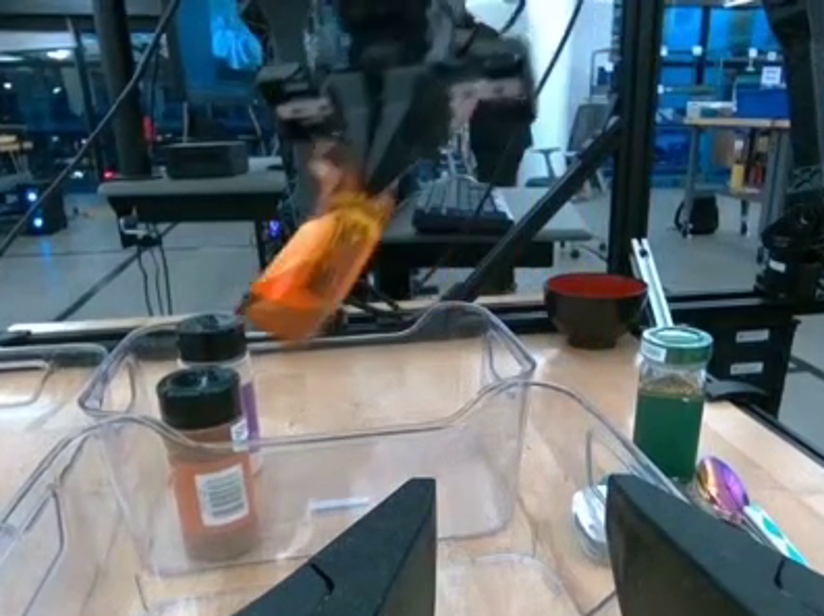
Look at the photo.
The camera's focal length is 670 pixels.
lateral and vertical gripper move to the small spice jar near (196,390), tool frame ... Left 0.151 m, down 0.074 m.
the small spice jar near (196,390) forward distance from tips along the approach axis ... 0.243 m.
